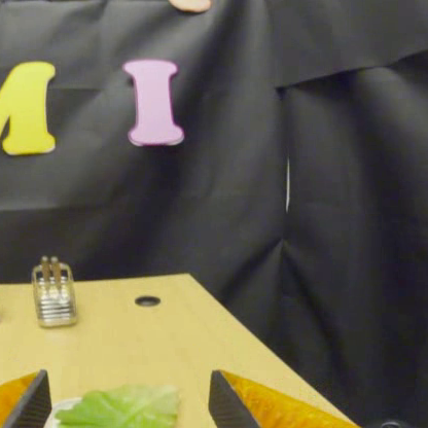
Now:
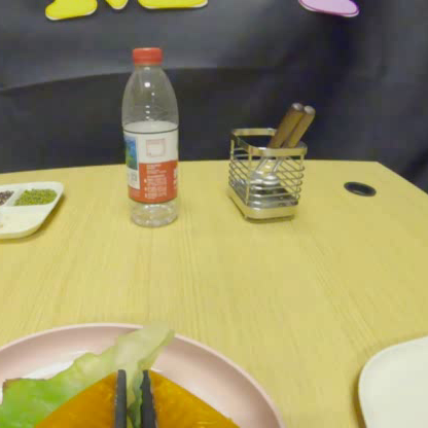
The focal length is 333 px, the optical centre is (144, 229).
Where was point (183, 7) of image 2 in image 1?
[35, 153]
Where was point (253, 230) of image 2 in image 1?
[44, 334]
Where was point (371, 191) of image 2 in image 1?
[157, 302]
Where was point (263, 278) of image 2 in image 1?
[25, 363]
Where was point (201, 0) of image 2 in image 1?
[49, 145]
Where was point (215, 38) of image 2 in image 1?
[58, 180]
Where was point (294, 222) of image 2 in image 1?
[76, 328]
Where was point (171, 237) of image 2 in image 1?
out of view
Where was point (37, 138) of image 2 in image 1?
out of view
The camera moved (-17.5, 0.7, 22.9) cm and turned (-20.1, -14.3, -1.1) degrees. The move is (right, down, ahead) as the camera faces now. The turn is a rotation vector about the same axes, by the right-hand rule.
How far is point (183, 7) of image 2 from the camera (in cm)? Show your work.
Match in image 1: (35, 153)
Lens distortion: too large to triangulate
Depth ≈ 56.1 cm
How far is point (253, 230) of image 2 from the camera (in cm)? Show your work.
Match in image 1: (44, 334)
Lens distortion: too large to triangulate
Depth ≈ 38.6 cm
